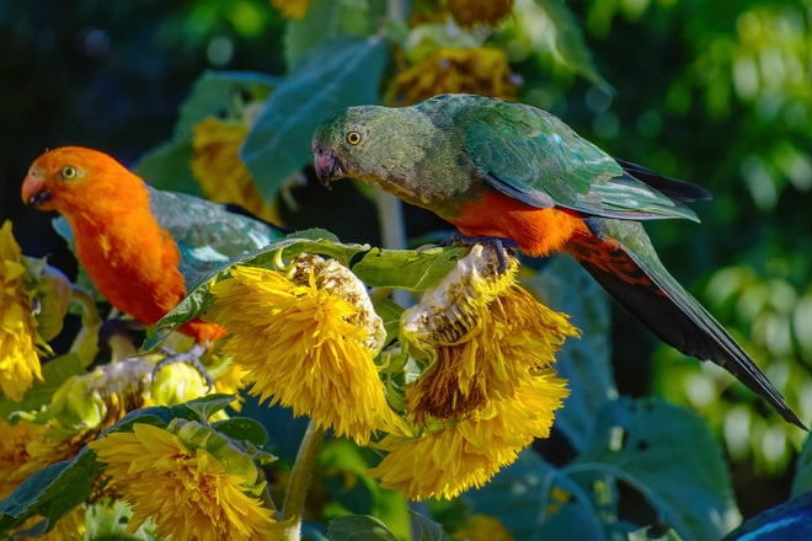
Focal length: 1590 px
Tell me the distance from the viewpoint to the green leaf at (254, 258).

About 38.4 inches

